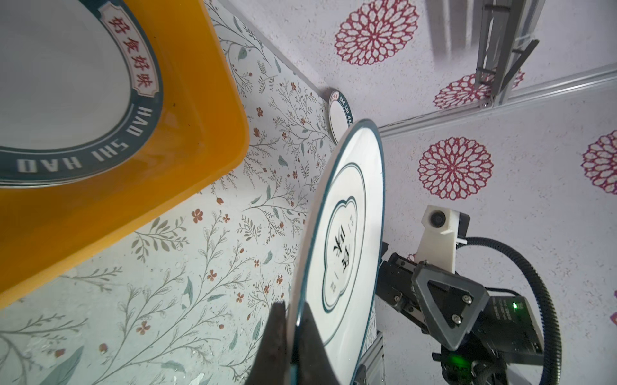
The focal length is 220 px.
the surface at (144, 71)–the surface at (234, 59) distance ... 0.191 meters
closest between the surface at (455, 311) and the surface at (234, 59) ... the surface at (455, 311)
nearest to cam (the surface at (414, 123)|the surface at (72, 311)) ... the surface at (72, 311)
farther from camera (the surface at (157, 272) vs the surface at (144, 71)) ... the surface at (157, 272)
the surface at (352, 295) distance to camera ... 0.177 meters
